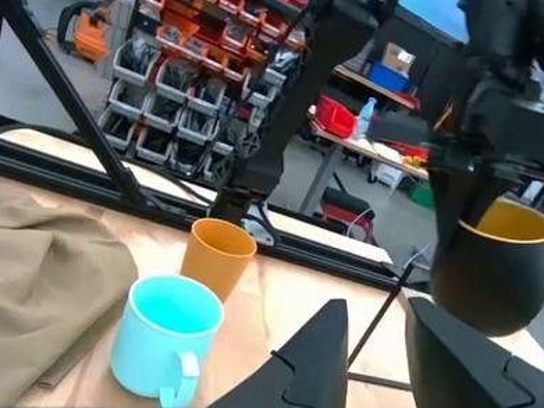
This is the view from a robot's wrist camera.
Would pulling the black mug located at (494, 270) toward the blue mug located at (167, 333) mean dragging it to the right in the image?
No

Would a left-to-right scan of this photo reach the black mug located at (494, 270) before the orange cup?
No

